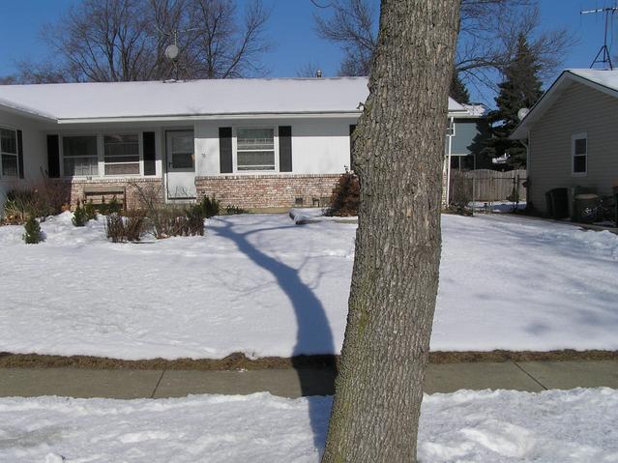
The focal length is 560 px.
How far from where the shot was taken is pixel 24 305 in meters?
6.32

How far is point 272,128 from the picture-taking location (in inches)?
728

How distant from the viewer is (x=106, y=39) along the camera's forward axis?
40.4m

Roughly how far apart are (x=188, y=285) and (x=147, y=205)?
12.0 feet

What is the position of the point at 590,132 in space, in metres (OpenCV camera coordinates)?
(8.32, -2.92, 16.54)

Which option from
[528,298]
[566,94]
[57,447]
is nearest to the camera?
[57,447]

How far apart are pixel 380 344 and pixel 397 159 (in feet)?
2.94

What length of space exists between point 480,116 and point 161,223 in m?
33.9

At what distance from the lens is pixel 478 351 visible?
5378mm

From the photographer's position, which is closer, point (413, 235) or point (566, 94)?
point (413, 235)

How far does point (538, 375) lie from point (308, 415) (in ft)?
7.22

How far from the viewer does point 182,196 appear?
1871cm

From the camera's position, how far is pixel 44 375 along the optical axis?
4826mm

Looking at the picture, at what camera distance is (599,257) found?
353 inches

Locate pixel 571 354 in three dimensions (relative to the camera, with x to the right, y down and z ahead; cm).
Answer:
(251, 117, 535)

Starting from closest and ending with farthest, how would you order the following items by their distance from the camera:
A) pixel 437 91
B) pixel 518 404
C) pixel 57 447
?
pixel 437 91, pixel 57 447, pixel 518 404

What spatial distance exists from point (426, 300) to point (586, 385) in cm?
265

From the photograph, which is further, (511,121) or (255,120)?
(511,121)

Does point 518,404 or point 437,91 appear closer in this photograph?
point 437,91

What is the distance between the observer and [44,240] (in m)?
9.88

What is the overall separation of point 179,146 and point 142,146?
1.22 m

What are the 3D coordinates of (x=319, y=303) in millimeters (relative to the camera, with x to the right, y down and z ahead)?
(125, 842, 6586)

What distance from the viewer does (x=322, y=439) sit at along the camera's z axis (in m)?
3.46
